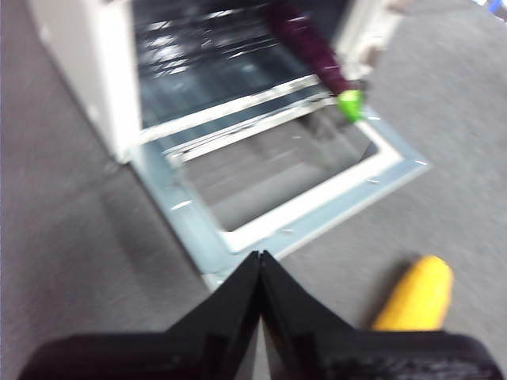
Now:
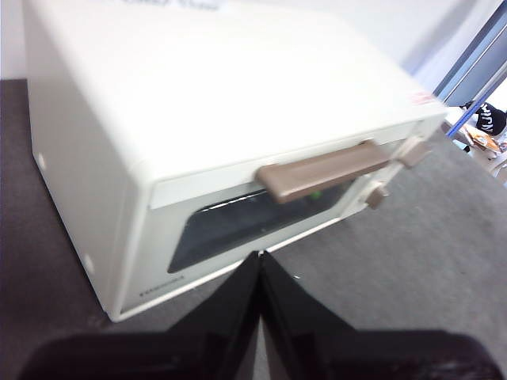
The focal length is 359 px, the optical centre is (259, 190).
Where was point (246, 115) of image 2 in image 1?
out of view
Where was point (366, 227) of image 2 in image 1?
[372, 95]
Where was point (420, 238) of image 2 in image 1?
[431, 104]
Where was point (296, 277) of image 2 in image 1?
[295, 138]
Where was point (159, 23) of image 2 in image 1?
out of view
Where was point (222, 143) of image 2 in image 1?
out of view
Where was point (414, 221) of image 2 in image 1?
[427, 88]
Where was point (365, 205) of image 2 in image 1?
[366, 66]
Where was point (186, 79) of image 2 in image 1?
out of view
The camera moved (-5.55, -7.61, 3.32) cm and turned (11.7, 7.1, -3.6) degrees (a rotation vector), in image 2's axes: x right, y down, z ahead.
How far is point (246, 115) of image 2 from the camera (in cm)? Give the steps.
Same point in image 1: out of view, so can't triangulate
Estimated depth ~ 24.6 cm
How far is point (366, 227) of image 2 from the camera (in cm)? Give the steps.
Same point in image 1: (372, 95)
Lens distortion: small
Corrected for the turn = (372, 95) rotated by (-11.7, -7.1, 3.6) degrees = (325, 178)
Disparity in y = 178 - 227 = -49 px
Pixels from centre = 178 - 190 = -12 px
Depth = (focal length * move down - pixels from centre * move ahead) / disparity = (359 * (-7.61) - (-12) * 3.32) / (-49) = (-2731.99 - (-39.84)) / (-49) = -2692.15 / (-49) = 54.9 cm
